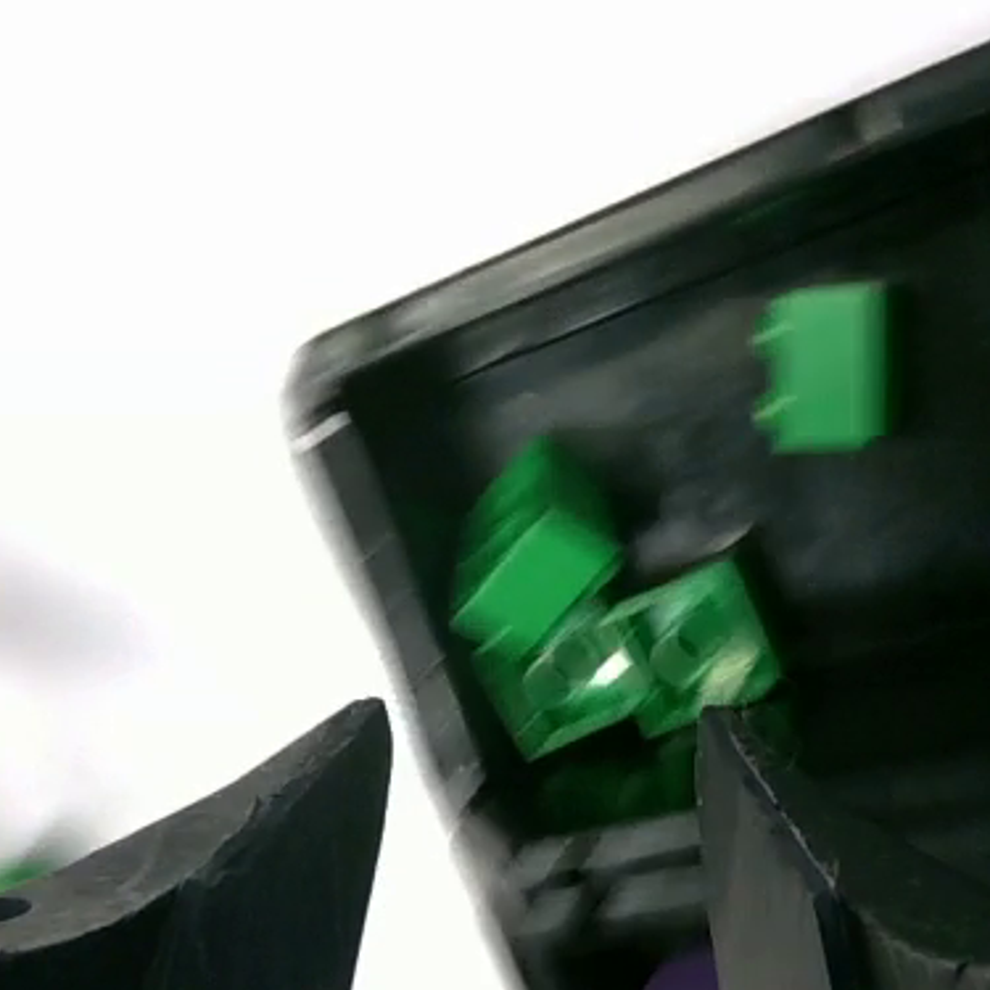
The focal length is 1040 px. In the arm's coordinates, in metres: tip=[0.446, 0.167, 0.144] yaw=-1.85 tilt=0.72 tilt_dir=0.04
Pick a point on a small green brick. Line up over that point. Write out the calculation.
Small green brick: pixel (698, 632)
Spot straight below the gripper: (674, 593)
Error right in the image ≈ 0.006 m
Error up in the image ≈ -0.010 m
Image right, in the arm's axes = (cos(yaw), sin(yaw)) = (cos(-1.85), sin(-1.85)) = (-0.276, -0.961)
Image up, in the arm's axes = (-sin(yaw), cos(yaw)) = (0.961, -0.276)
Move = error right * image right + error up * image up = 0.006 * (-0.276, -0.961) + (-0.010) * (0.961, -0.276) = (-0.011, -0.003) m
Target = tip + move = (0.446, 0.167) + (-0.011, -0.003) = (0.435, 0.164) m
Distance to move = sqrt((-0.011)^2 + (-0.003)^2) = 0.011 m
Already lined up (within 0.02 m)? 0.011 < 0.02, so yes
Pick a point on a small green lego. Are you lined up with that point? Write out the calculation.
Small green lego: pixel (822, 339)
Spot straight below the gripper: (674, 593)
Error right in the image ≈ 0.033 m
Error up in the image ≈ 0.057 m
Image right, in the arm's axes = (cos(yaw), sin(yaw)) = (cos(-1.85), sin(-1.85)) = (-0.276, -0.961)
Image up, in the arm's axes = (-sin(yaw), cos(yaw)) = (0.961, -0.276)
Move = error right * image right + error up * image up = 0.033 * (-0.276, -0.961) + 0.057 * (0.961, -0.276) = (0.046, -0.047) m
Target = tip + move = (0.446, 0.167) + (0.046, -0.047) = (0.492, 0.120) m
Distance to move = sqrt(0.046^2 + (-0.047)^2) = 0.066 m
Lined up (within 0.02 m)? 0.066 >= 0.02, so no
